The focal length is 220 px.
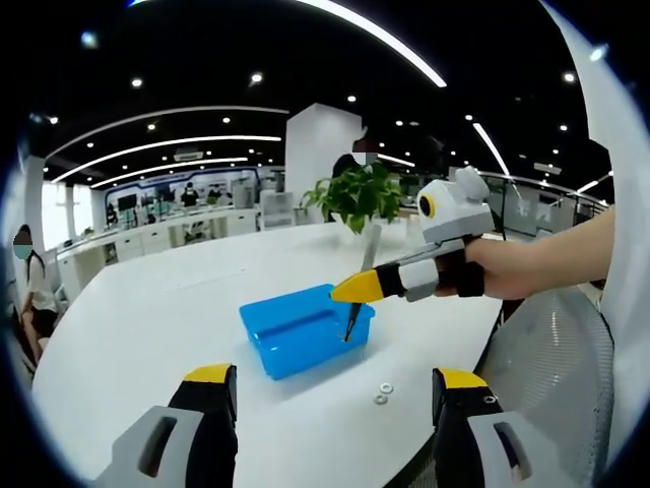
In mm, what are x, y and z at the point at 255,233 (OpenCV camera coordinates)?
(-444, -179, 1111)

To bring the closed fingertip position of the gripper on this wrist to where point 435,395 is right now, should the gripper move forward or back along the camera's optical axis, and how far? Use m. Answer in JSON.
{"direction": "back", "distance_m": 0.028}

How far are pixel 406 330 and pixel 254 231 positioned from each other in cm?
276.0

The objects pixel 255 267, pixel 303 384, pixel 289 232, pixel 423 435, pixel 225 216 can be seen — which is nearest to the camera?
pixel 423 435

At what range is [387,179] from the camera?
0.750 metres

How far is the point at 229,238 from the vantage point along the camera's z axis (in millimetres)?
1015

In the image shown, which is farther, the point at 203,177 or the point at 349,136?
the point at 203,177

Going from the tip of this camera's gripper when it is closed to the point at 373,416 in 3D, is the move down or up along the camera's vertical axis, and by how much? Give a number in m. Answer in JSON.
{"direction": "down", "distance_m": 0.100}

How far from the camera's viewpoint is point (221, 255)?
72.5 cm

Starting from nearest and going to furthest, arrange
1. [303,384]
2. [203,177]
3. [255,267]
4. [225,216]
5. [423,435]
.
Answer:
[423,435] < [303,384] < [255,267] < [225,216] < [203,177]

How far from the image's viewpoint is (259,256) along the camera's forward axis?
0.711 m

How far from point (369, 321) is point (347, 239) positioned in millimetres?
708

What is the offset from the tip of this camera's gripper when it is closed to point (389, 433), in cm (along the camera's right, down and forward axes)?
(4.9, 10.9, 4.6)

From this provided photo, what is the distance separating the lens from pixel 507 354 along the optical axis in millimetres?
213

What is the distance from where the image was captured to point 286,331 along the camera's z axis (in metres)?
0.324

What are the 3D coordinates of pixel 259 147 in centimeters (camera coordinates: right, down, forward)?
(-194.3, -298.3, 458.5)

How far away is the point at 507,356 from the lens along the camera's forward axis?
211mm

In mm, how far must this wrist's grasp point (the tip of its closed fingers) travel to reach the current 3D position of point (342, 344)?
170

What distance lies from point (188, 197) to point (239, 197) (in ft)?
7.350

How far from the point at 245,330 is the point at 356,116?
13.339ft

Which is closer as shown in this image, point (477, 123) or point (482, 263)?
point (482, 263)

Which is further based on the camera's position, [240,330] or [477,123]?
[477,123]

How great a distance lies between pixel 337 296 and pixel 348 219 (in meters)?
0.619

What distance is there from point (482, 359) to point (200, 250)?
1.001 m

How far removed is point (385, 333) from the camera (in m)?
0.327

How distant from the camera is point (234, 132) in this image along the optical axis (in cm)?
382.1

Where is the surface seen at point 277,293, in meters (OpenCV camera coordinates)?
(-0.129, 0.060, 0.459)
